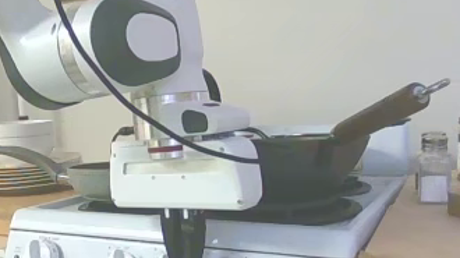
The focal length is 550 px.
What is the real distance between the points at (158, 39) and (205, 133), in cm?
10.2
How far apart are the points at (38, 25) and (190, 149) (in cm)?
19.5
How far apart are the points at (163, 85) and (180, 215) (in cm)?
14.5
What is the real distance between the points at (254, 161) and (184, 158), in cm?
7.6
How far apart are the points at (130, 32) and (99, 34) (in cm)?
2.8
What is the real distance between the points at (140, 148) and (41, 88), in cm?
13.3
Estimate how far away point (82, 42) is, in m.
0.497
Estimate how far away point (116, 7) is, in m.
0.496
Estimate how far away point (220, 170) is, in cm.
56.2
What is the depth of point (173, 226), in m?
0.625
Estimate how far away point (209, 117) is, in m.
0.546
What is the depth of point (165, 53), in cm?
52.8
